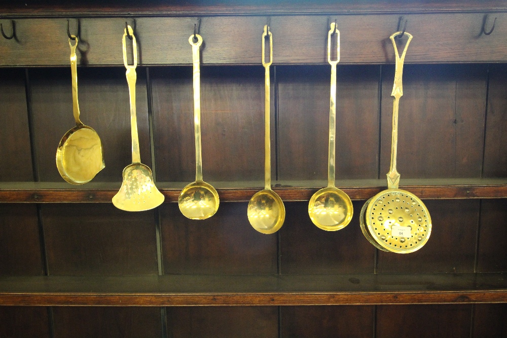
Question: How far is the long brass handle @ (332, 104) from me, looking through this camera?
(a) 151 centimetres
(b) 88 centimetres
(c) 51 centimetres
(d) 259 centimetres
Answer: (b) 88 centimetres

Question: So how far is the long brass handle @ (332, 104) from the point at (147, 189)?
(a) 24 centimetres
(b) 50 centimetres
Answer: (b) 50 centimetres

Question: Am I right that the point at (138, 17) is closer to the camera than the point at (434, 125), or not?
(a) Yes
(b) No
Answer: (a) Yes

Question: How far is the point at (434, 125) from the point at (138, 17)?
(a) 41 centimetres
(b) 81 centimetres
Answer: (b) 81 centimetres

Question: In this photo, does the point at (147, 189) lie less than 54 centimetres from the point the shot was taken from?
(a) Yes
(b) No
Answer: (b) No

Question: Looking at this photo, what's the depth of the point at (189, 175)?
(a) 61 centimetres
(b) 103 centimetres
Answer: (b) 103 centimetres

